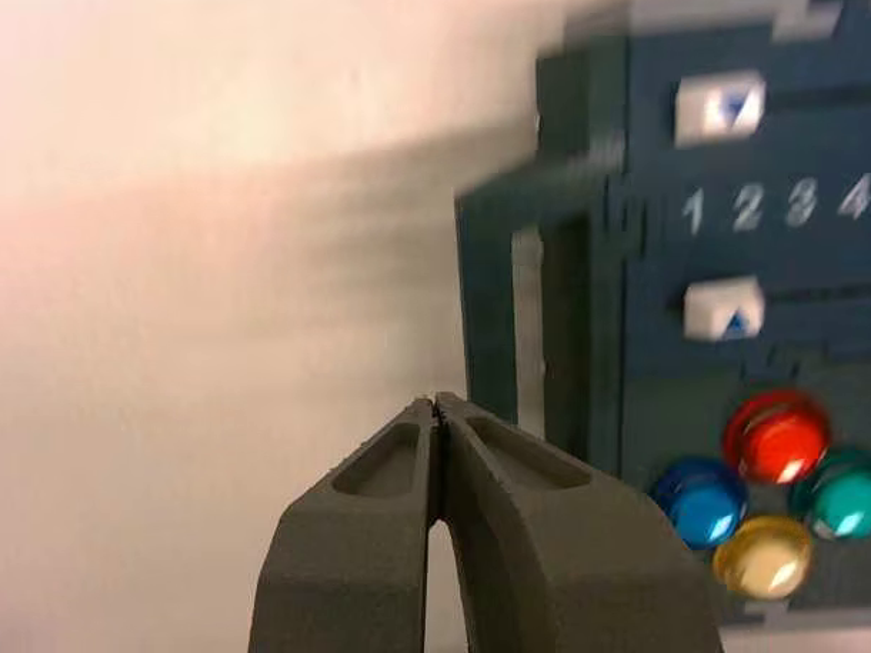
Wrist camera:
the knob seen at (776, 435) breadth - 0.029 m
